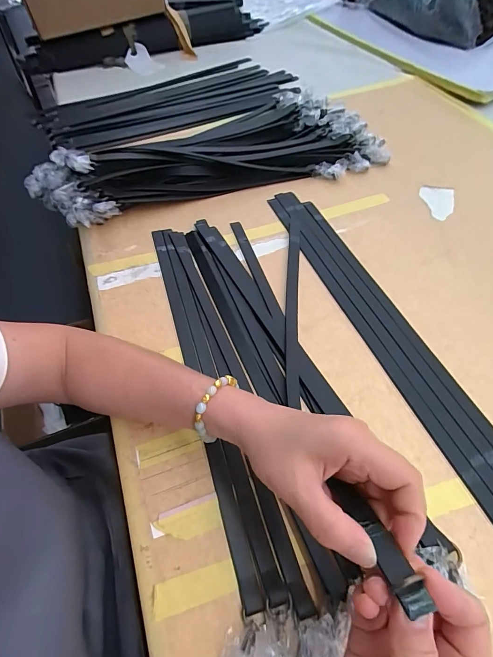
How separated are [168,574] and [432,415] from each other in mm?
303

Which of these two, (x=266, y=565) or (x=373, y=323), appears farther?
(x=373, y=323)

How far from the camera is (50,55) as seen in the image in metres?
0.860

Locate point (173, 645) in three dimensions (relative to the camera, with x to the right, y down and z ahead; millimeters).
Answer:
(-57, 247, 252)

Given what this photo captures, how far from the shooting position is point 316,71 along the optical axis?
1.083 m

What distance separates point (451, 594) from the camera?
18.2 centimetres

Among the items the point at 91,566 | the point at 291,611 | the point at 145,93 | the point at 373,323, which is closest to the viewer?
the point at 291,611

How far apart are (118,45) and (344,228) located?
823mm

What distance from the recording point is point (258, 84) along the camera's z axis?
32.66 inches

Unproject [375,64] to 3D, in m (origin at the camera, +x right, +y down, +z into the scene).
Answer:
(0.346, -0.707, 0.968)

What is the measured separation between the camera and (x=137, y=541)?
291mm

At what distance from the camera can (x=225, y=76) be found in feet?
2.859

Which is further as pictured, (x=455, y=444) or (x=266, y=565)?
(x=455, y=444)

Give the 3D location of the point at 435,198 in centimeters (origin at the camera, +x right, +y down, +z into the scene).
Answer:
(30.2, -20.7, 57.1)

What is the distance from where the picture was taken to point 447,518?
309 millimetres

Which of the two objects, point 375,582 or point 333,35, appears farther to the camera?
point 333,35

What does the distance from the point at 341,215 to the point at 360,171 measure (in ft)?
0.399

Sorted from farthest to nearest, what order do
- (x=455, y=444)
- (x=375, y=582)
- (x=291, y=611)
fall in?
(x=455, y=444)
(x=291, y=611)
(x=375, y=582)

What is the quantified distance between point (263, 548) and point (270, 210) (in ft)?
1.561

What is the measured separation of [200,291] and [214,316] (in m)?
0.047

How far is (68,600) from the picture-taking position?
0.223 meters

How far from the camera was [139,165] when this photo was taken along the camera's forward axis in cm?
55.0

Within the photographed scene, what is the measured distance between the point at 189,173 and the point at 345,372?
414 millimetres
